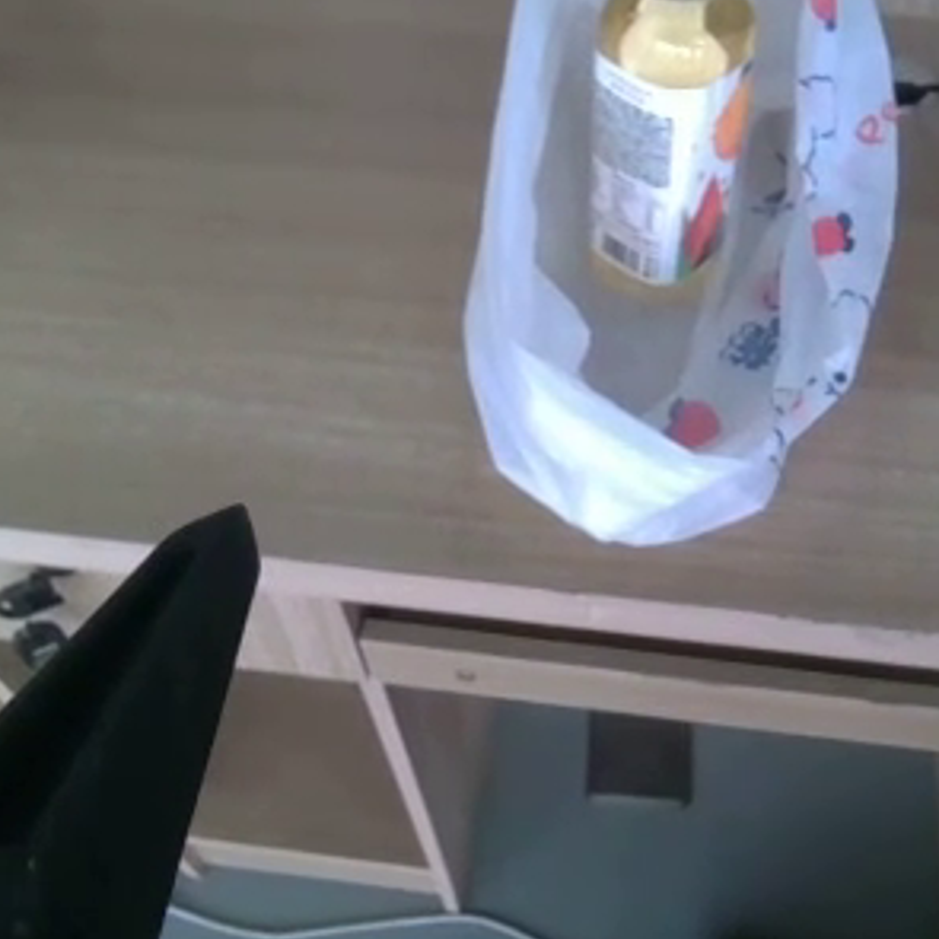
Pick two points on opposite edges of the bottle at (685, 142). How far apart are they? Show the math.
Actual span ≈ 7.0 cm
Edges: (594, 137), (743, 146)
Span in the image = √((743 − 594)² + (146 − 137)²) = 149 px
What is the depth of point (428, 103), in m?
0.65
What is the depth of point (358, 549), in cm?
46.4
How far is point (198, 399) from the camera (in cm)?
51.0
